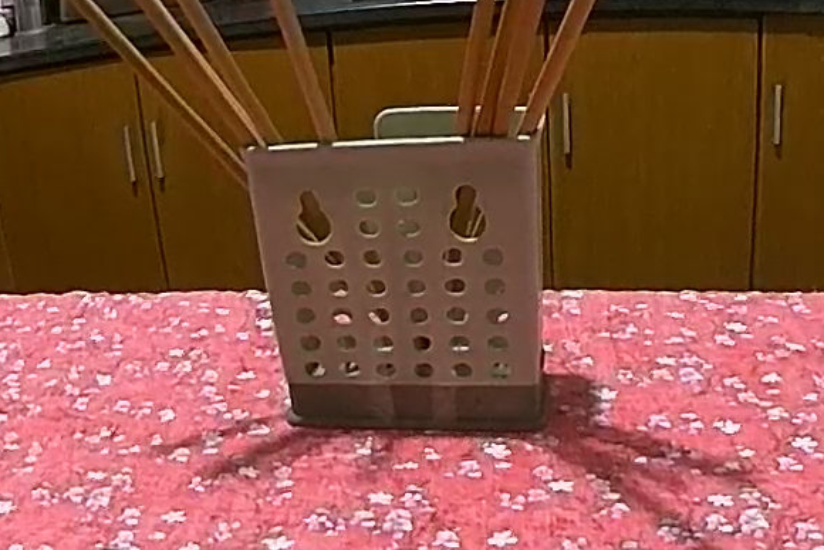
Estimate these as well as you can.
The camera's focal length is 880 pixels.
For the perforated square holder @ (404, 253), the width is 13 centimeters.
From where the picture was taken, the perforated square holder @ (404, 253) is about 39 centimeters away.
